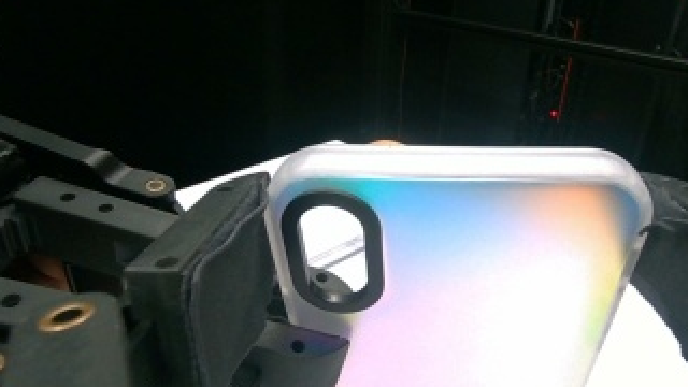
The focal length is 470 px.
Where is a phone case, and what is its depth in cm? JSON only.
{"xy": [497, 228], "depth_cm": 8.3}
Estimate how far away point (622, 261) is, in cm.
8.5
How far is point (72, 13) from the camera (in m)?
0.790
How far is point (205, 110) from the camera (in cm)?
103.8
